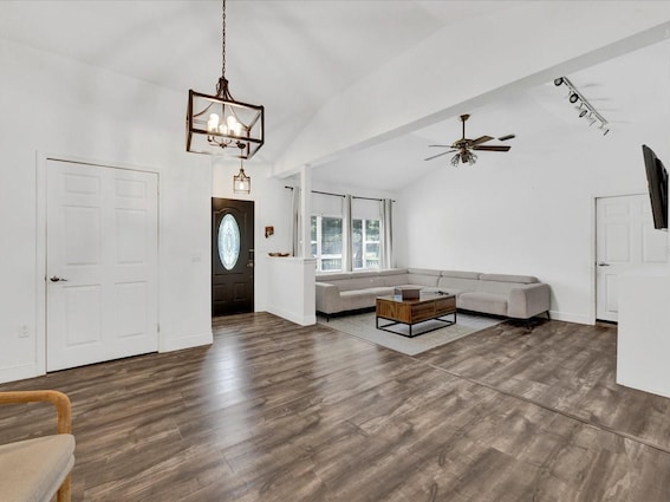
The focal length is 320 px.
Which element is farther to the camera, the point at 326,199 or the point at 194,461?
the point at 326,199

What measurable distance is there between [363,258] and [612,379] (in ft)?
17.9

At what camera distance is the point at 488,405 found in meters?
2.60

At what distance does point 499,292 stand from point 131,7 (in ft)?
21.7

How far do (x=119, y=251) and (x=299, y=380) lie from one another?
2.56m

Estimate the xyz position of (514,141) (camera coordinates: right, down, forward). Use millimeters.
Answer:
(3337, -2041, 5916)

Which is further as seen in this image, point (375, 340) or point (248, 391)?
point (375, 340)

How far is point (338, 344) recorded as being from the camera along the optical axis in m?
4.19

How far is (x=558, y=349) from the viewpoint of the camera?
4035 millimetres

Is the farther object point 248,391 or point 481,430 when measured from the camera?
point 248,391

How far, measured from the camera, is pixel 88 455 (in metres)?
1.98

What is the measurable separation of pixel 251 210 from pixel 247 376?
365cm

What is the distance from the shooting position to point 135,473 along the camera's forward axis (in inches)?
71.9

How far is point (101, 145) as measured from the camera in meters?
3.50

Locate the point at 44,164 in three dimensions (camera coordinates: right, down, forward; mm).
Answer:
(-2974, -881, 3208)

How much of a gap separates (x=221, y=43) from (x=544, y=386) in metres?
4.72

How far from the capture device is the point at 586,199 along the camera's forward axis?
17.4 ft

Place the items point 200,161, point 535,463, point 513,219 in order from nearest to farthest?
point 535,463, point 200,161, point 513,219

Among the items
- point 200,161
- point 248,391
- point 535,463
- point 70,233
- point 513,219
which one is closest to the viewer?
point 535,463

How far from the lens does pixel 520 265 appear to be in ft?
20.2

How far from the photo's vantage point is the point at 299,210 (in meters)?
6.61

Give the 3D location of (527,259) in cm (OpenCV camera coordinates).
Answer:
(366, 16, 605)

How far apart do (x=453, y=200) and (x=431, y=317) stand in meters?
3.51
